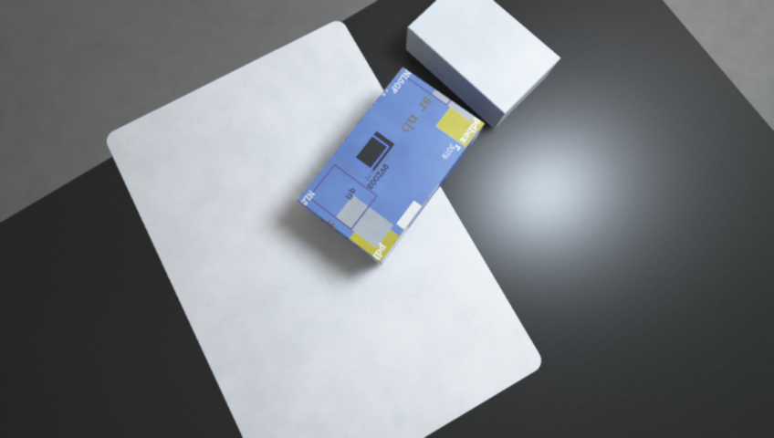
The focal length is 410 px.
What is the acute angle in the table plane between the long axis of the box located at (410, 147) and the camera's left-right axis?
53 deg
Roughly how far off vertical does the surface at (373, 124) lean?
90 deg
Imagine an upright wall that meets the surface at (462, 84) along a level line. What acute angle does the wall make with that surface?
0 deg
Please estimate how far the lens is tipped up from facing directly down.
9 deg
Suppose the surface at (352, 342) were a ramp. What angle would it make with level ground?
0 deg
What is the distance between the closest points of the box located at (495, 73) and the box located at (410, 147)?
3 cm
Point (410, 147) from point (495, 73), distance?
13 cm
